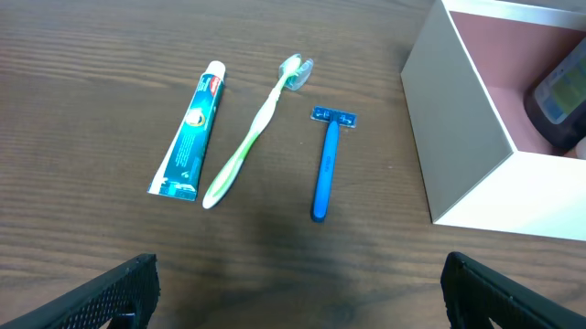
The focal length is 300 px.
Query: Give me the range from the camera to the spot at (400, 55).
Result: It's roughly 36.7 cm from the lens.
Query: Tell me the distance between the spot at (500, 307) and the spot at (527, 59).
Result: Around 34.8 cm.
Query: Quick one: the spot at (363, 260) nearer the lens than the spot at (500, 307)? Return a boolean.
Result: False
